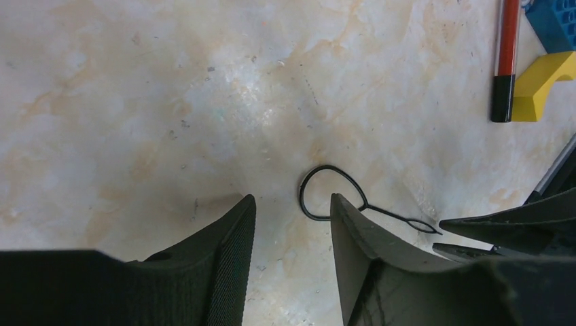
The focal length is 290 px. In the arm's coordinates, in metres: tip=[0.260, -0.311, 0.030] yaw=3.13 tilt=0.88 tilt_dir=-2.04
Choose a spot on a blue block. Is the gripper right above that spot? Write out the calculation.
Blue block: at (551, 13)
Going straight down, the gripper lands at: (279, 195)
Offset right in the image ≈ 0.246 m
Offset up in the image ≈ 0.135 m
Image right, in the arm's axes = (cos(yaw), sin(yaw)) = (cos(3.13), sin(3.13)) = (-1.000, 0.012)
Image up, in the arm's axes = (-sin(yaw), cos(yaw)) = (-0.012, -1.000)
Move = offset right × image right + offset up × image up = 0.246 × (-1.000, 0.012) + 0.135 × (-0.012, -1.000) = (-0.248, -0.132) m
Target = tip + move = (0.260, -0.311) + (-0.248, -0.132) = (0.012, -0.443) m
Distance to move = √((-0.248)² + (-0.132)²) = 0.281 m
Lined up (within 0.02 m)? 0.281 ≥ 0.02, so no
